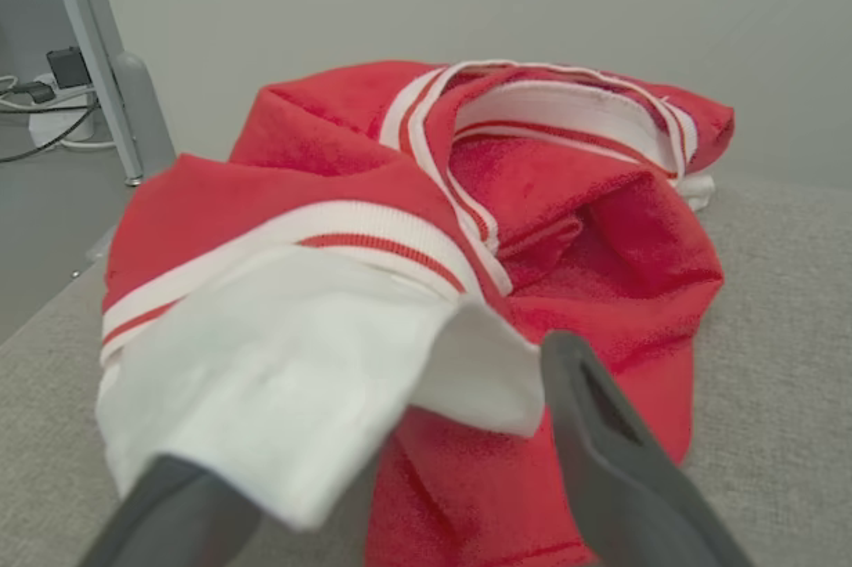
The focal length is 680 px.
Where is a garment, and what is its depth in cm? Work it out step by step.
Position in the image: (493, 177)
Edge pixels: (109, 257), (691, 364)
Apparent size = sqrt((691 - 109)^2 + (364 - 257)^2) = 592 px
True size ≈ 16.8 cm
Depth = focal length * true size / apparent size = 680 * 16.8 / 592 = 19.3 cm
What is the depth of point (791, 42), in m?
0.495
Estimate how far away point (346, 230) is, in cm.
14.9
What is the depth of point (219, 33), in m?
0.665
